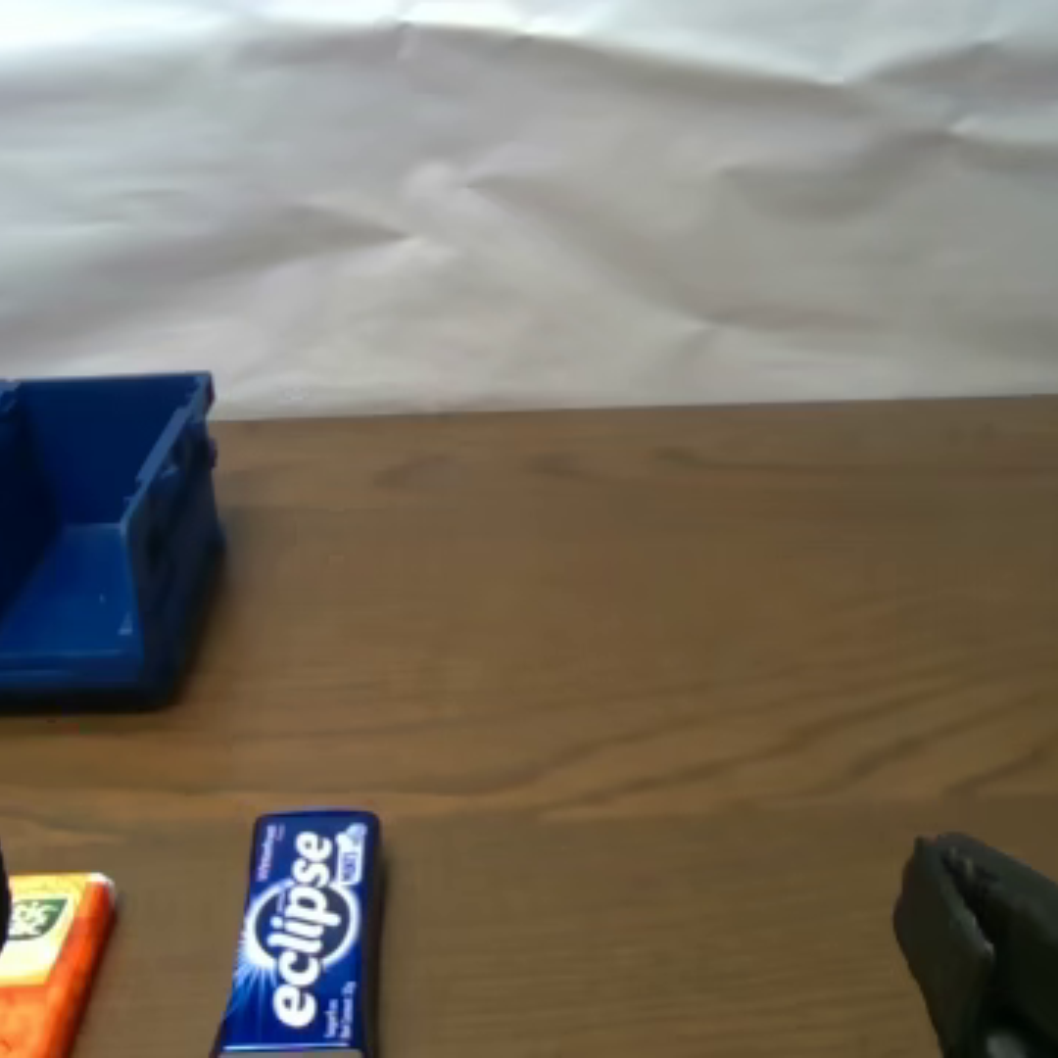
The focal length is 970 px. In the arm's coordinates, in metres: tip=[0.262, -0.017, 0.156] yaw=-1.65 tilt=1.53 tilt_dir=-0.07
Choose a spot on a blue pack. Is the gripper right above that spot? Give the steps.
Blue pack: at (301, 1009)
Going straight down, the gripper lands: below the image
Gap right in the image ~ -0.046 m
Gap up in the image ~ 0.078 m
Image right, in the arm's axes = (cos(yaw), sin(yaw)) = (cos(-1.65), sin(-1.65)) = (-0.079, -0.997)
Image up, in the arm's axes = (-sin(yaw), cos(yaw)) = (0.997, -0.079)
Move = gap right * image right + gap up * image up = -0.046 * (-0.079, -0.997) + 0.078 * (0.997, -0.079) = (0.081, 0.040) m
New position = tip + move = (0.262, -0.017) + (0.081, 0.040) = (0.343, 0.023) m
Length of the move = sqrt(0.081**2 + 0.040**2) = 0.090 m
Lined up (within 0.02 m)? 0.090 >= 0.02, so no
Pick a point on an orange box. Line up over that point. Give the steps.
Orange box: at (27, 1018)
Going straight down, the gripper lands: below the image
Gap right in the image ~ -0.120 m
Gap up in the image ~ 0.079 m
Image right, in the arm's axes = (cos(yaw), sin(yaw)) = (cos(-1.65), sin(-1.65)) = (-0.079, -0.997)
Image up, in the arm's axes = (-sin(yaw), cos(yaw)) = (0.997, -0.079)
Move = gap right * image right + gap up * image up = -0.120 * (-0.079, -0.997) + 0.079 * (0.997, -0.079) = (0.088, 0.113) m
New position = tip + move = (0.262, -0.017) + (0.088, 0.113) = (0.350, 0.096) m
Length of the move = sqrt(0.088**2 + 0.113**2) = 0.143 m
Lined up before the move (within 0.02 m)? 0.143 >= 0.02, so no
